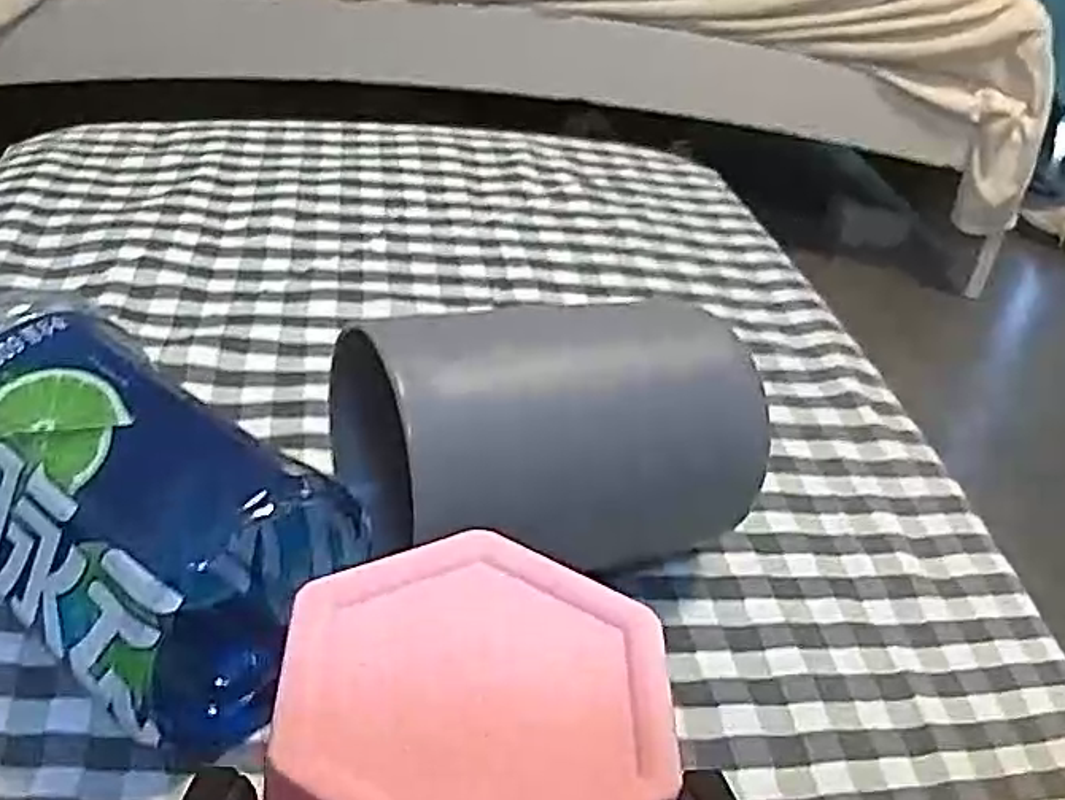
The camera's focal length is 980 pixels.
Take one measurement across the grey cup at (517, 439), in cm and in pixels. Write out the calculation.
Real span ≈ 11.4 cm
Endpoints: (332, 446), (767, 430)
Span in pixels = √((767 − 332)² + (446 − 430)²) = 435 px
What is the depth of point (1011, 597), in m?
0.280
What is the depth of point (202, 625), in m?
0.176
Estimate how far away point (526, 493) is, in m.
0.219
